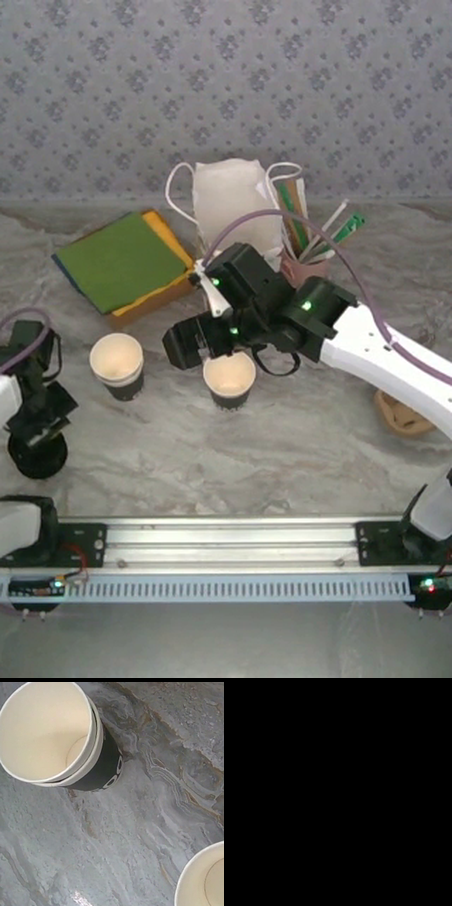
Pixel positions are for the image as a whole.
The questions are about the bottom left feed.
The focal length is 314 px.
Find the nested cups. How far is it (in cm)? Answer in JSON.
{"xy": [45, 727], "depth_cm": 30.6}
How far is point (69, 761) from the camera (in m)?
0.351
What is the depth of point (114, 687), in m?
0.375
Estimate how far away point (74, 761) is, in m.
0.229
